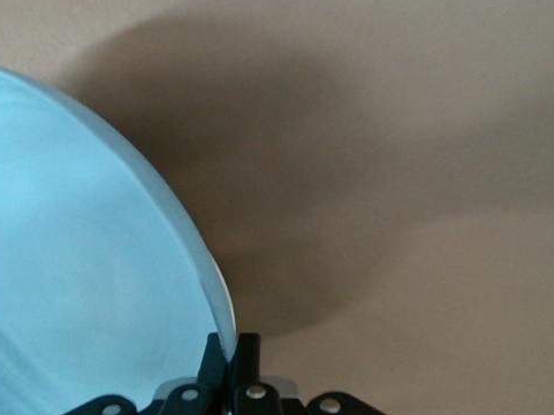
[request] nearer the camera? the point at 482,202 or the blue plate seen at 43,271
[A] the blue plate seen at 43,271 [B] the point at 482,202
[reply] A
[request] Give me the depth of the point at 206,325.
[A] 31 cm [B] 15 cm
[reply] B
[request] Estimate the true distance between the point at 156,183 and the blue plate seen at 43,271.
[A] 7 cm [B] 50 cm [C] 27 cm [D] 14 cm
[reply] A
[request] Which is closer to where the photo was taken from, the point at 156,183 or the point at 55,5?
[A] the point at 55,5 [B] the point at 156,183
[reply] B
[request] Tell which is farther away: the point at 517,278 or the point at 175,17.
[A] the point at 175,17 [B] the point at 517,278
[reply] B
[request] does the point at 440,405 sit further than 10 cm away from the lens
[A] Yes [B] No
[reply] A
